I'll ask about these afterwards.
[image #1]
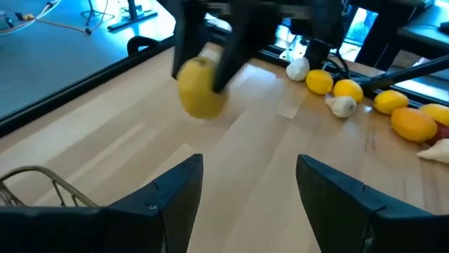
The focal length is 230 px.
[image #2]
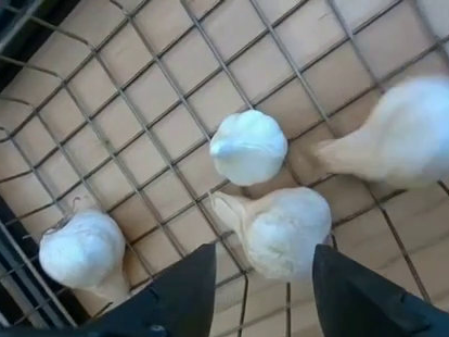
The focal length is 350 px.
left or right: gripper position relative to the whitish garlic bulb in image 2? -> right
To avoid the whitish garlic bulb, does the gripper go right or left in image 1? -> left
